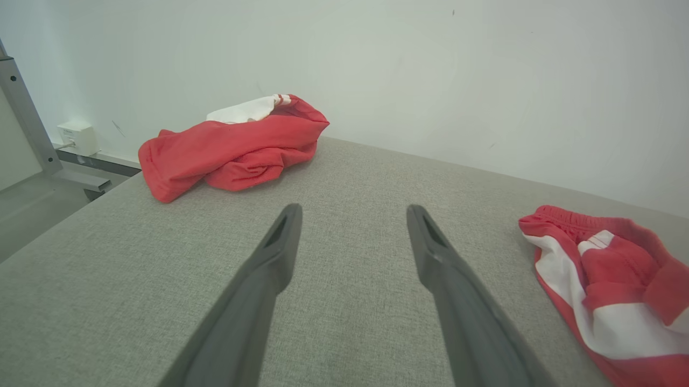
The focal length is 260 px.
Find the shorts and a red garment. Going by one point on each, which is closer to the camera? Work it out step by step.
Shorts: at (603, 279), depth ≈ 21.3 cm
Red garment: at (232, 145), depth ≈ 29.4 cm
Comparison: 21.3 < 29.4
Closer: shorts
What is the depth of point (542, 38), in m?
0.50
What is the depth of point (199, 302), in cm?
19.7
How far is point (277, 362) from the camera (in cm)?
17.3
